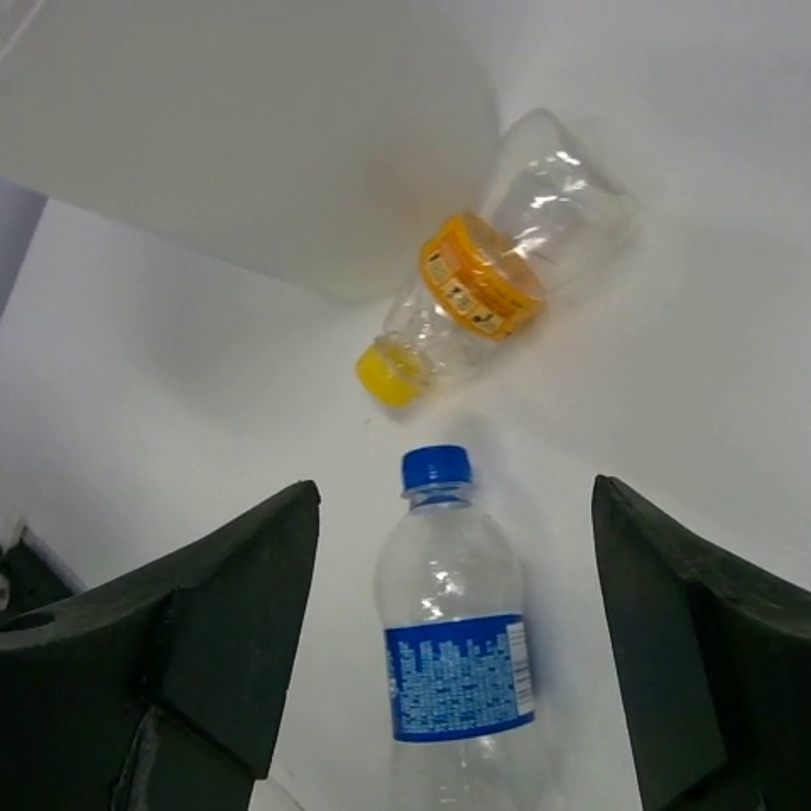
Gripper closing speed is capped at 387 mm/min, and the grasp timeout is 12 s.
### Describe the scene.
Two clear plastic bottles lie on a white surface, one with a blue cap and label and the other with a yellow cap and an orange label. Dark gripper fingers reach in from the lower left and right. A large pale object fills much of the upper left.

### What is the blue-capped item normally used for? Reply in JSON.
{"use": "holding drinks"}

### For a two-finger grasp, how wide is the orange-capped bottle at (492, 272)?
2.1 inches

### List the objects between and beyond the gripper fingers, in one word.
Bottles

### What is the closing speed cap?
The closing speed cap is 387 mm/min.

